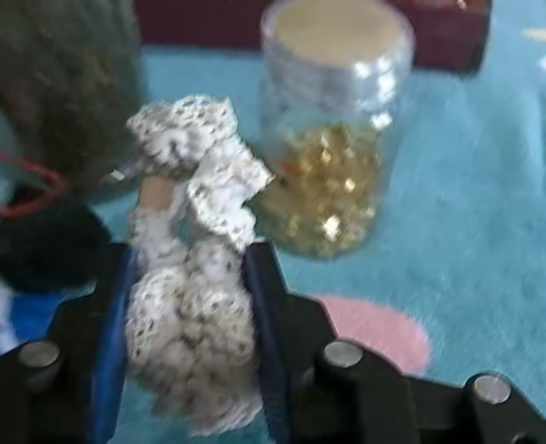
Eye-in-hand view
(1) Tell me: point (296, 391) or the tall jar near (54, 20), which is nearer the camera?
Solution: Point (296, 391)
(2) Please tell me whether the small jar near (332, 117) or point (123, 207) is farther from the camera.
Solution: Point (123, 207)
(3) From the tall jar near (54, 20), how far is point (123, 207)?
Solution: Roughly 3.2 in
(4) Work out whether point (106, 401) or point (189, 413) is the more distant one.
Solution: Point (189, 413)
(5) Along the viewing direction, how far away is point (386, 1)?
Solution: Roughly 7.7 in
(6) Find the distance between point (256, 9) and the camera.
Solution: Roughly 8.3 in
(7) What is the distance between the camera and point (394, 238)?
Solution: Roughly 6.9 in
